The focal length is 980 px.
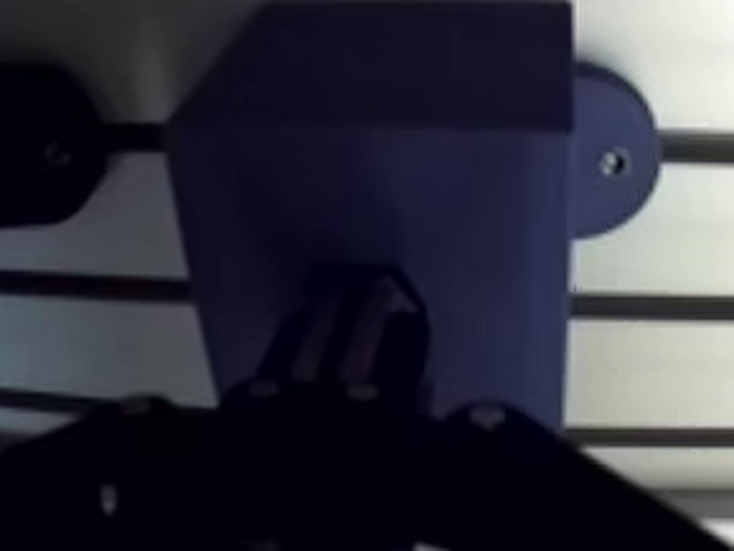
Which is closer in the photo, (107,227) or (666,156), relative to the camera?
(666,156)

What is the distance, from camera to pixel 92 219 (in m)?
0.28

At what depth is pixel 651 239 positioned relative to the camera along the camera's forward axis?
249mm

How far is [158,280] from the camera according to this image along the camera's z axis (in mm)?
293

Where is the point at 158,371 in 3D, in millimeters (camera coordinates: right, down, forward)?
(-67, 31, 307)

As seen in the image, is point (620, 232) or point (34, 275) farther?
point (34, 275)

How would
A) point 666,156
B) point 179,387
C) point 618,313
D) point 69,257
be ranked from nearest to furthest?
point 666,156 → point 618,313 → point 69,257 → point 179,387

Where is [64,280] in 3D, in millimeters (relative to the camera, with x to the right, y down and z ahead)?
(-96, 2, 298)

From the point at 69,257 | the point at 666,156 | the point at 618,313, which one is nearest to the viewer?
the point at 666,156

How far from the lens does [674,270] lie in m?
0.25

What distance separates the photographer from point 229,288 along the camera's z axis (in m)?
0.19

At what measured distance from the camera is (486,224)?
0.17 meters

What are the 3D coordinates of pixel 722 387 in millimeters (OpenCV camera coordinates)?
(104, 34, 272)

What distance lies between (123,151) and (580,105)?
125mm

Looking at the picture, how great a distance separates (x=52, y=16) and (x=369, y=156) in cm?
12.1

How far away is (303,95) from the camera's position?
0.18 meters

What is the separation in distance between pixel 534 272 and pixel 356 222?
34 millimetres

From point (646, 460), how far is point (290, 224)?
0.17 metres

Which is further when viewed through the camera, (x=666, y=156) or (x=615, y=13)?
(x=666, y=156)

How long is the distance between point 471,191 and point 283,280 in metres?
0.04

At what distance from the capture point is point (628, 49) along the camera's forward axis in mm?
220

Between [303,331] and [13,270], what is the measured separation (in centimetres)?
16.5

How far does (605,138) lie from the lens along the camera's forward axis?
0.735 ft
